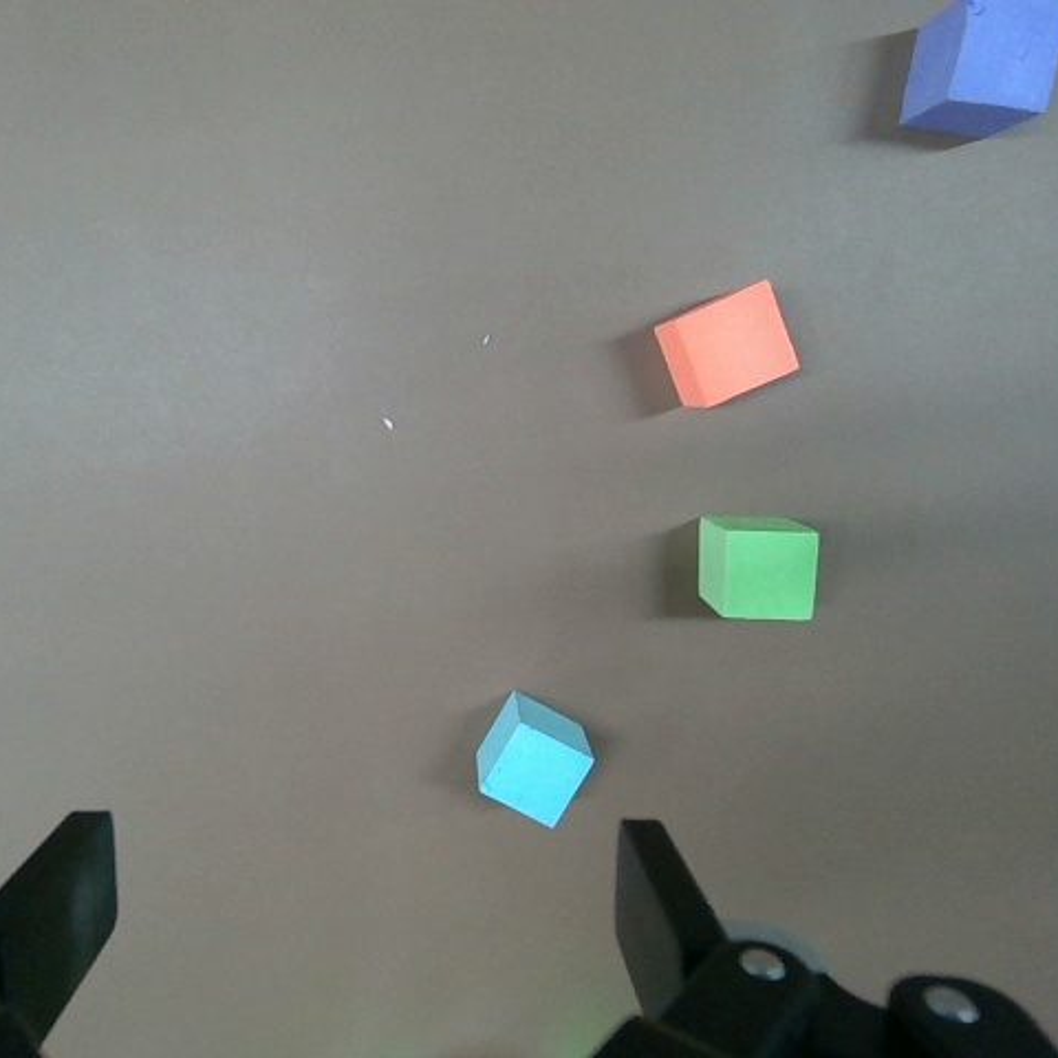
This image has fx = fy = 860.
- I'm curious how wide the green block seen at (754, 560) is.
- About 0.075m.
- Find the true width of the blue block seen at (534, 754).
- About 0.073m.
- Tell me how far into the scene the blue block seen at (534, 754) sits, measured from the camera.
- About 0.587m.
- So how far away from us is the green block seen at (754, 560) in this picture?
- About 0.555m.
